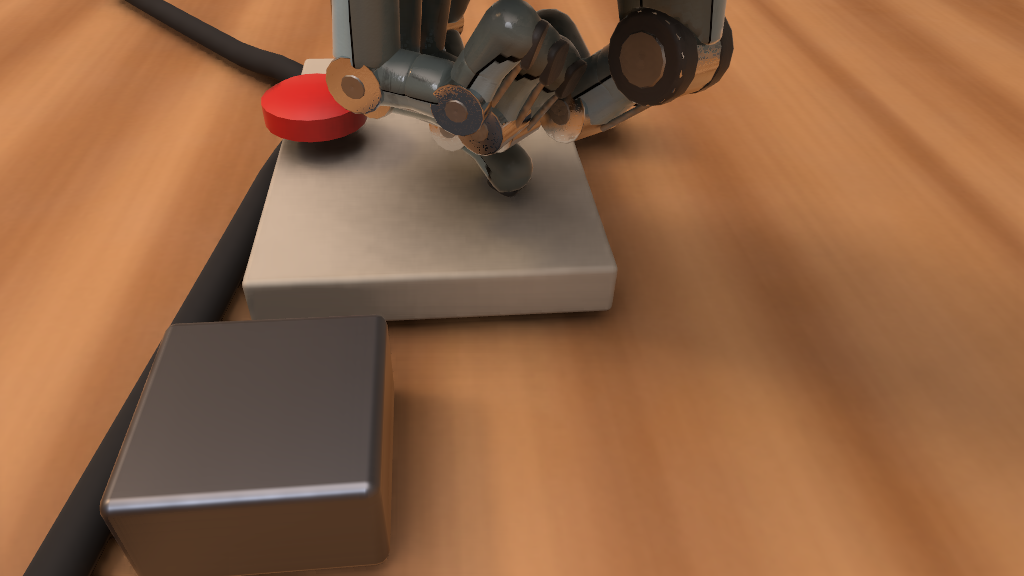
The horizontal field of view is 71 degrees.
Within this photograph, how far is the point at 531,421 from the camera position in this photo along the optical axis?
7.77 inches

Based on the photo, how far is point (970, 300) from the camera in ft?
0.80

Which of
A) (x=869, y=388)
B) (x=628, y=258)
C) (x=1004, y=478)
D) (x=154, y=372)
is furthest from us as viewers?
(x=628, y=258)

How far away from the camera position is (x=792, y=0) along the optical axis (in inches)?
18.64

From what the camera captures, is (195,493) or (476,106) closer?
(195,493)

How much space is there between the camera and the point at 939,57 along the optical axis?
40.6 cm

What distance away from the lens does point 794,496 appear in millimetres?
182

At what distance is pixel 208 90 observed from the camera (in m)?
0.35

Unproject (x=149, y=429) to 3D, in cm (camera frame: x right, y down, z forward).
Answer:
(-7.8, 3.0, 15.4)

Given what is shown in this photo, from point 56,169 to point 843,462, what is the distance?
302mm

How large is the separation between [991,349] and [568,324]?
0.434ft

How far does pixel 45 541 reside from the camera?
0.15 metres

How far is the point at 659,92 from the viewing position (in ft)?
0.58

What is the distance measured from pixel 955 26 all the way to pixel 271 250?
0.44 meters

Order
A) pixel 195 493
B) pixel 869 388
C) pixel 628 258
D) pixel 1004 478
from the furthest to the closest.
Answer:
pixel 628 258, pixel 869 388, pixel 1004 478, pixel 195 493

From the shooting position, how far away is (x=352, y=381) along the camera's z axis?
166 mm

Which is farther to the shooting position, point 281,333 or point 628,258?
point 628,258

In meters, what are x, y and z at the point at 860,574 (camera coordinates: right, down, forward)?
(0.080, 0.066, 0.166)

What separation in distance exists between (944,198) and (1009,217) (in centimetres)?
2.4

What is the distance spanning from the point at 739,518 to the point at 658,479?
2.1cm

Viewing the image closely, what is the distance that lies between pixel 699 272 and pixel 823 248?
51 millimetres

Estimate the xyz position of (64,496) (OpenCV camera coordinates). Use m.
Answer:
(-0.109, 0.051, 0.175)

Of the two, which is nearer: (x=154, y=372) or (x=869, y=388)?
(x=154, y=372)
